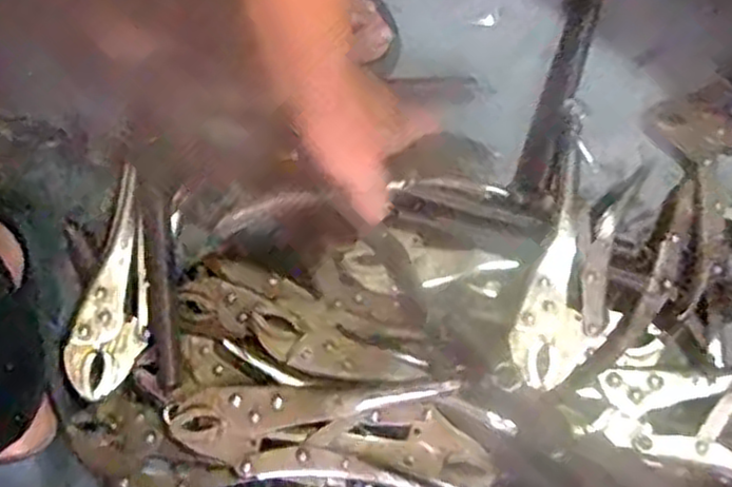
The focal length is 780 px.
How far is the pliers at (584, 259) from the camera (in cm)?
60.8
